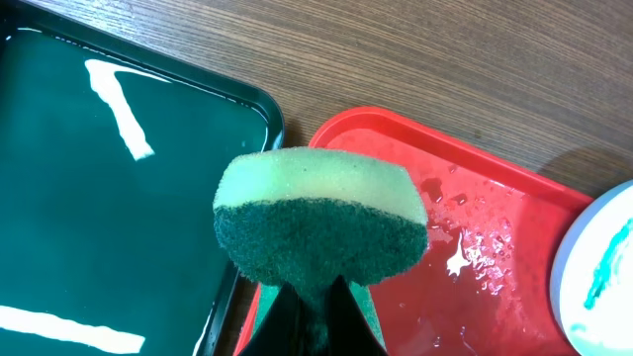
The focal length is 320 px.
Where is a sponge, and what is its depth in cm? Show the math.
Pixel: (321, 219)
Edge pixels: (248, 277), (382, 162)
Span in pixels = sqrt((382 - 248)**2 + (277 - 162)**2) = 177 px
Real span ~ 4.8 cm
Depth = focal length * real span / span in pixels = 320 * 4.8 / 177 = 8.7 cm
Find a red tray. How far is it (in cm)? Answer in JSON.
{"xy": [465, 307], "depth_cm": 27.4}
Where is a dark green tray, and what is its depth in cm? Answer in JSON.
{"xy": [129, 125], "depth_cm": 21.3}
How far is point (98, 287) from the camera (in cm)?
21.7
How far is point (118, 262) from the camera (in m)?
0.218
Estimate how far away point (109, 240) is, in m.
0.216
